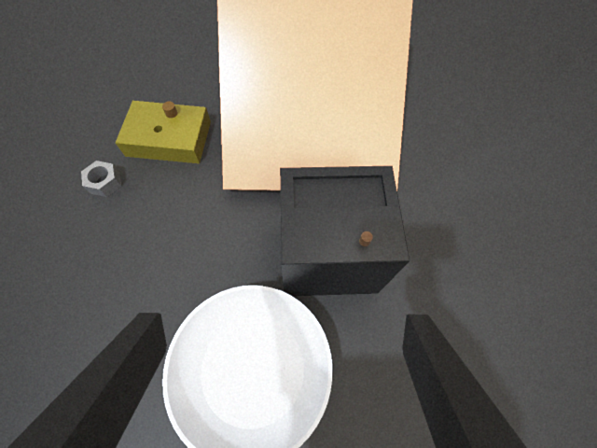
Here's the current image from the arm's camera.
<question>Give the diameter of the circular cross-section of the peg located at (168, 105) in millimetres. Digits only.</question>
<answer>11</answer>
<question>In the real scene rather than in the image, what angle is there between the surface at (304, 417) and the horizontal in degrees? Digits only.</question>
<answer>59</answer>
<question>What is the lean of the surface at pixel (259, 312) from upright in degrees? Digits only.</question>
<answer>43</answer>
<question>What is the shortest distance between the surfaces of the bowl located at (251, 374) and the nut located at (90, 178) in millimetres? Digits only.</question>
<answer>140</answer>
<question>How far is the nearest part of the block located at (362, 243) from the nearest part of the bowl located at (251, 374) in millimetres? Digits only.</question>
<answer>4</answer>
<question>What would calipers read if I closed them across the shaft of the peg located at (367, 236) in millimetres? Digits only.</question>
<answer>6</answer>
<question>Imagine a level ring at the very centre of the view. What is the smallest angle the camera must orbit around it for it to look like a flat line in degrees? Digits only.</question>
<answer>65</answer>
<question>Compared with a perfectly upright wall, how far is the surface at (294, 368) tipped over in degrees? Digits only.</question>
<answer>90</answer>
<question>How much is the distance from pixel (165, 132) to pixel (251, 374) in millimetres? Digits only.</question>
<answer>212</answer>
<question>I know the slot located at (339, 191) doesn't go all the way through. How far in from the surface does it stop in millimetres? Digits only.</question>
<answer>3</answer>
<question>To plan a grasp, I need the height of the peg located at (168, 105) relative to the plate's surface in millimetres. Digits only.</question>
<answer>9</answer>
